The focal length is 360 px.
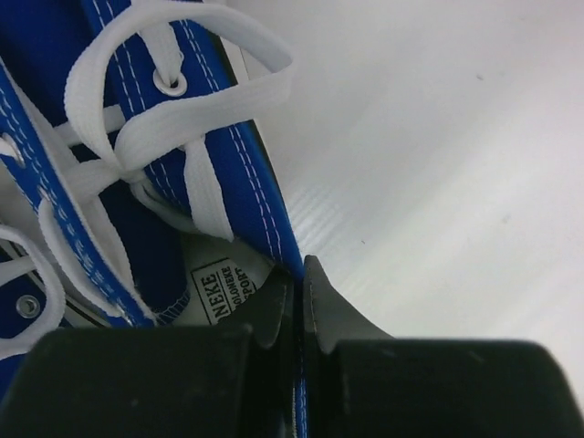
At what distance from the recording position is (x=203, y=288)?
0.456 feet

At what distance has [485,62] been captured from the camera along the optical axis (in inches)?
6.73

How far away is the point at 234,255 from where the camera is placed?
13.6 cm

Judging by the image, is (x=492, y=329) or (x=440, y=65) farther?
(x=492, y=329)

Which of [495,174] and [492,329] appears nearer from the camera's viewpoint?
[495,174]

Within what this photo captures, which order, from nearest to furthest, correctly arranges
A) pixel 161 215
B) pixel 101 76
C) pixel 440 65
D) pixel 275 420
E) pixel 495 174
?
pixel 275 420 < pixel 101 76 < pixel 161 215 < pixel 440 65 < pixel 495 174

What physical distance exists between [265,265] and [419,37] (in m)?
0.123

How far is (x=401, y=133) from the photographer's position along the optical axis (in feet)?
0.568

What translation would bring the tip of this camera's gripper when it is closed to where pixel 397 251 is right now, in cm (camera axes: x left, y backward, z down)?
(-5.4, -4.7, -0.2)

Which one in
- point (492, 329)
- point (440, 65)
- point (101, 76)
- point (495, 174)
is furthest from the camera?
point (492, 329)

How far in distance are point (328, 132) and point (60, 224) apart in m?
0.112

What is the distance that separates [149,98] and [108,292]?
2.35 inches

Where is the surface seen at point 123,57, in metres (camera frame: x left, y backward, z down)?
(0.051, -0.105, -0.048)

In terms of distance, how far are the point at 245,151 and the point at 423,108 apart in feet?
0.340

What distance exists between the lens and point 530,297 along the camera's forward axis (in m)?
0.234

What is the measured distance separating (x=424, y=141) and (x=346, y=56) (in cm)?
5.8

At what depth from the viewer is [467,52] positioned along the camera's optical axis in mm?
167

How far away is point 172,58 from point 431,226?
15.2cm

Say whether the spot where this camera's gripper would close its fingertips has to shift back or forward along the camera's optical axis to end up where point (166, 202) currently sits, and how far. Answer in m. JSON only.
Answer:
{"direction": "back", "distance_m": 0.027}

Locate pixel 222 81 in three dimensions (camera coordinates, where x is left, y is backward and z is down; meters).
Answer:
(0.023, -0.111, -0.043)

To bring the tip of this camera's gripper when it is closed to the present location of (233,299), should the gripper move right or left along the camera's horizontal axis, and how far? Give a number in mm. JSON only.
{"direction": "left", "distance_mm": 26}

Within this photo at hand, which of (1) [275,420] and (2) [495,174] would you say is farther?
(2) [495,174]

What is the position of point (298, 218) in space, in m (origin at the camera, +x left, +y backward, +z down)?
(-0.001, -0.176, -0.001)

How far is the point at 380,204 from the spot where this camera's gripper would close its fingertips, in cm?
6.1

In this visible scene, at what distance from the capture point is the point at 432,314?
218 millimetres

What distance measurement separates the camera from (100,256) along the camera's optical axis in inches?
4.00

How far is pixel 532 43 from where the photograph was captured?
173 millimetres
